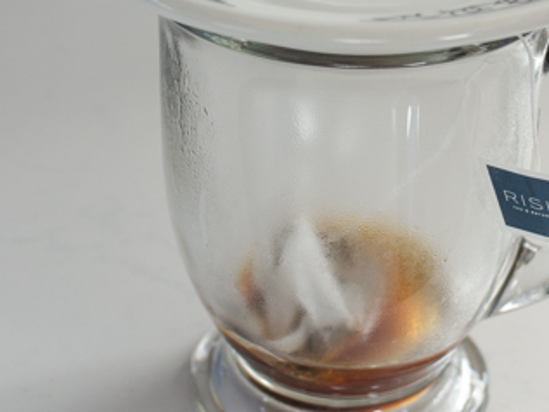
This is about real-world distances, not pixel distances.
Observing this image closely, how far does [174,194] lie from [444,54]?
0.12 meters

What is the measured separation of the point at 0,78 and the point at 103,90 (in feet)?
0.23

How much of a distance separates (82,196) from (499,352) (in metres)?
0.25

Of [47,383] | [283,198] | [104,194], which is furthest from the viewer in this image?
[104,194]

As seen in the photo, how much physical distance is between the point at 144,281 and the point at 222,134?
7.8 inches

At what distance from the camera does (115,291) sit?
55 cm

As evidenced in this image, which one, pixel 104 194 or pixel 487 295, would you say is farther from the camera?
pixel 104 194

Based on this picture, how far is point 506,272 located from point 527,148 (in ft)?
0.18

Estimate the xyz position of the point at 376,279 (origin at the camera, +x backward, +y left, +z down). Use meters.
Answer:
(-0.39, -0.04, 0.03)

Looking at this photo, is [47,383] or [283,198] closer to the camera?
[283,198]

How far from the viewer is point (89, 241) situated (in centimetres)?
58

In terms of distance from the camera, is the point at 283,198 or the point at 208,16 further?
the point at 283,198

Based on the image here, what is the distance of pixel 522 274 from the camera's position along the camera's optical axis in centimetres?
43

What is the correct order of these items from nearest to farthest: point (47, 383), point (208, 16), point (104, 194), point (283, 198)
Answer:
point (208, 16) < point (283, 198) < point (47, 383) < point (104, 194)

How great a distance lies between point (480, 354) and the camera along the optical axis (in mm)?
502

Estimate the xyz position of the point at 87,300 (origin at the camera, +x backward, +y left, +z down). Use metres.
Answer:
(-0.54, 0.09, 0.05)

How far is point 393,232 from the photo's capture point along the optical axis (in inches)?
14.9

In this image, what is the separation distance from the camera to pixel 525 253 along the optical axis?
43 centimetres

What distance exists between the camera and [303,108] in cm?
35

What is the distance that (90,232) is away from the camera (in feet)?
1.92

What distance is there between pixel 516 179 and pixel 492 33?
78 millimetres

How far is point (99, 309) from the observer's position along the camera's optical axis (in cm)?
54

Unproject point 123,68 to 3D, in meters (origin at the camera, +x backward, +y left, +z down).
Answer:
(-0.74, 0.10, -0.09)
